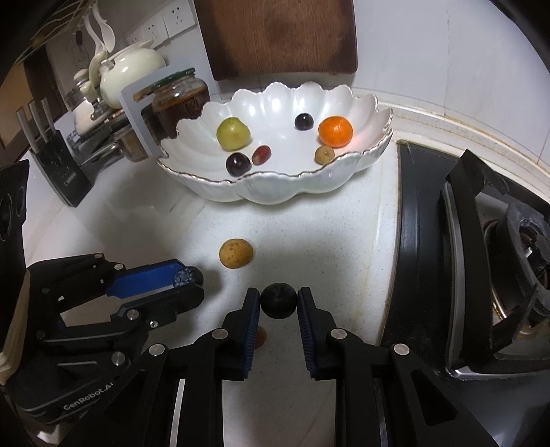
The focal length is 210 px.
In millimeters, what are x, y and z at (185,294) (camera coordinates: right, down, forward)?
(-54, 34, 114)

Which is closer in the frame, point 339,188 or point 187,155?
point 339,188

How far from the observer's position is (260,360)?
13.0 centimetres

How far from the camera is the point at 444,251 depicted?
0.483ft

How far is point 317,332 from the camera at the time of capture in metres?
0.082

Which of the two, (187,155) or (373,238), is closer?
(373,238)

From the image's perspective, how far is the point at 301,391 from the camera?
0.368ft

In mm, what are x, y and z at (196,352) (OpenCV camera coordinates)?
(-30, 43, 66)

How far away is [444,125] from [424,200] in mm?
191

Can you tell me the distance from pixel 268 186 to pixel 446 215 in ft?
0.595

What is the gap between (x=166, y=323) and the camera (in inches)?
3.98

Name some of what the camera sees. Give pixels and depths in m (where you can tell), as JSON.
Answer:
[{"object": "knife block", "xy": [60, 169]}, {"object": "teapot", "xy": [129, 74]}, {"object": "wooden board", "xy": [278, 38]}, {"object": "jar", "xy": [180, 100], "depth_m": 0.257}, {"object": "dark round fruit", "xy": [278, 300], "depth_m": 0.117}, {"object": "black gas stove", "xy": [481, 261]}]

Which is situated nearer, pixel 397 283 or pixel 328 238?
pixel 397 283

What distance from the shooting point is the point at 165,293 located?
4.17 inches

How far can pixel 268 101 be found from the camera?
31.2cm

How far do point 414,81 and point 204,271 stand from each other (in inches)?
15.53

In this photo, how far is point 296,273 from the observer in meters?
0.168

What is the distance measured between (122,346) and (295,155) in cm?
26.0
